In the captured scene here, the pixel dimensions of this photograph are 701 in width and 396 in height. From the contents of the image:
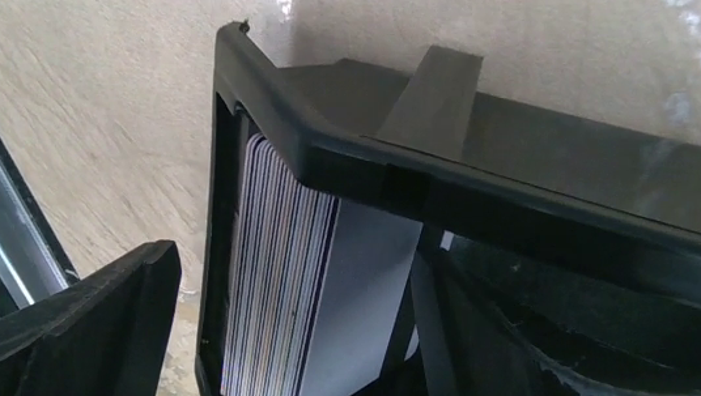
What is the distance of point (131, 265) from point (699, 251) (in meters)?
0.102

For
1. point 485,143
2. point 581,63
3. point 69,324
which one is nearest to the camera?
point 69,324

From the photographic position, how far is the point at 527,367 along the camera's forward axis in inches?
2.94

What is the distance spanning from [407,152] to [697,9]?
9.4 centimetres

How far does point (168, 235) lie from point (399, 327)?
9.7 centimetres

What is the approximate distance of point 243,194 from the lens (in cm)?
12.9

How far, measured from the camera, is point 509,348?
8.3 centimetres

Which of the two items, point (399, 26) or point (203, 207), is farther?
point (203, 207)

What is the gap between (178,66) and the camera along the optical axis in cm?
17.6

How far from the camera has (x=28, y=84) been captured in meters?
0.195

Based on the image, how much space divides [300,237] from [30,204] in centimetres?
15.6

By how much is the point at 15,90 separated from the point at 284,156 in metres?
0.154

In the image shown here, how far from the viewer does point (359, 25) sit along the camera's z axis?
155 mm

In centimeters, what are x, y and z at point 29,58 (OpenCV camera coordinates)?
(-11.4, -4.9, 19.0)

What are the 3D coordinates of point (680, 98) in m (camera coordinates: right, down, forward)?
(0.083, -0.025, 0.143)

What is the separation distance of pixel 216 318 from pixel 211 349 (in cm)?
1.1

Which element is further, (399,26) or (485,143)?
(399,26)

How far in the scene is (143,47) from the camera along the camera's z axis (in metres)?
0.176

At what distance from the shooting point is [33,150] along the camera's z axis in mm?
208

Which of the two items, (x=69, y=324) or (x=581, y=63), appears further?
(x=581, y=63)

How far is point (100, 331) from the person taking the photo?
0.095m

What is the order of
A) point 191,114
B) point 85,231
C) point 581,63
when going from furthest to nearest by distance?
point 85,231, point 191,114, point 581,63

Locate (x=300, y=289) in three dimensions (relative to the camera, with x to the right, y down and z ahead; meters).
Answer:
(-0.012, 0.021, 0.134)
